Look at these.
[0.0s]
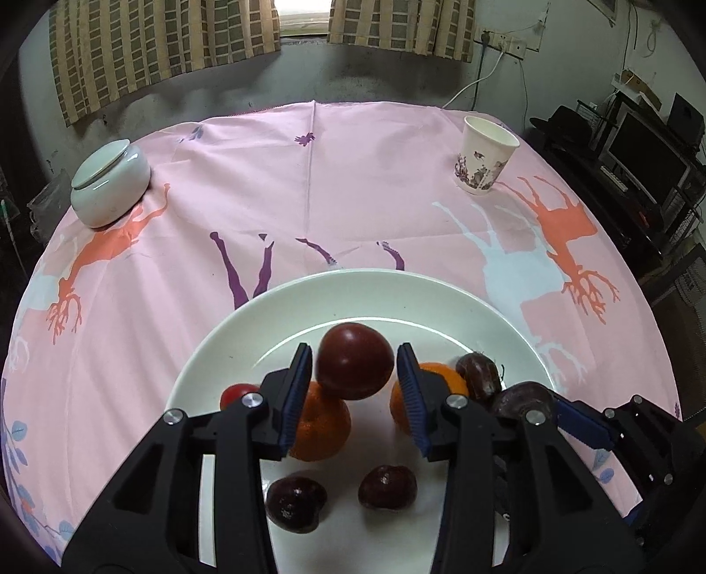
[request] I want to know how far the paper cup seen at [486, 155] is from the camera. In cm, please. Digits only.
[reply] 25.6
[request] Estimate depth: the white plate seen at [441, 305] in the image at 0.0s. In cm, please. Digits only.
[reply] 18.3
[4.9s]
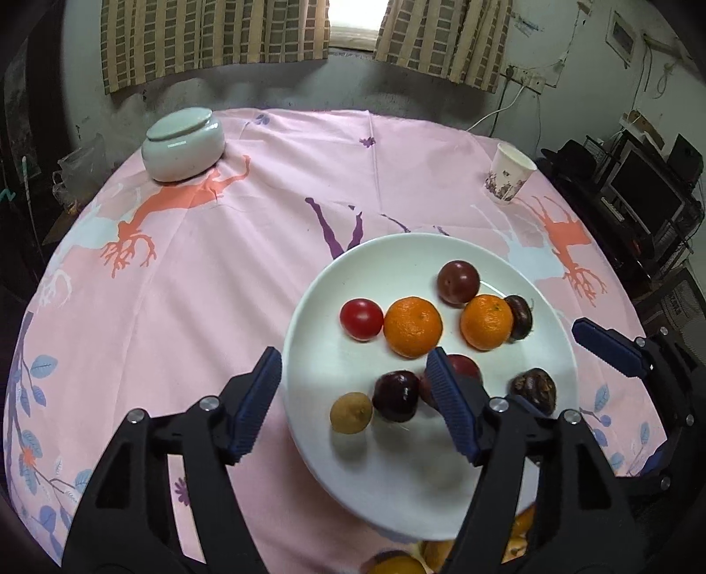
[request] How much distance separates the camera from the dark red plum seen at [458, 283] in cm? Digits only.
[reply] 21.8
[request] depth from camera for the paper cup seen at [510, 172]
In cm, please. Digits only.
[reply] 33.4
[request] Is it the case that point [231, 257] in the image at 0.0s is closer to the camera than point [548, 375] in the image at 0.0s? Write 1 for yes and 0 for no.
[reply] 0
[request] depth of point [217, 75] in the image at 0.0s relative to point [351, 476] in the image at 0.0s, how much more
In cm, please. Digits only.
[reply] 50.8
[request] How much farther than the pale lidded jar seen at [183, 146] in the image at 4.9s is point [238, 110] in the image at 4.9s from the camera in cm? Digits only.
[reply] 18.9
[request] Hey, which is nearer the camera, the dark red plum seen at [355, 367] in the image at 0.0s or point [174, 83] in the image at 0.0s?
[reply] dark red plum seen at [355, 367] in the image at 0.0s
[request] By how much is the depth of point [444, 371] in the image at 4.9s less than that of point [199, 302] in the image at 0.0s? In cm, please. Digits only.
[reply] 10.2
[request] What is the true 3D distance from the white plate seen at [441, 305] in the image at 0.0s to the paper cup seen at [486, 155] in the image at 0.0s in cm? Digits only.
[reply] 19.4
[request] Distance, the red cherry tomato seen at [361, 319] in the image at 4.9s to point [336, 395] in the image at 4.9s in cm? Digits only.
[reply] 5.8
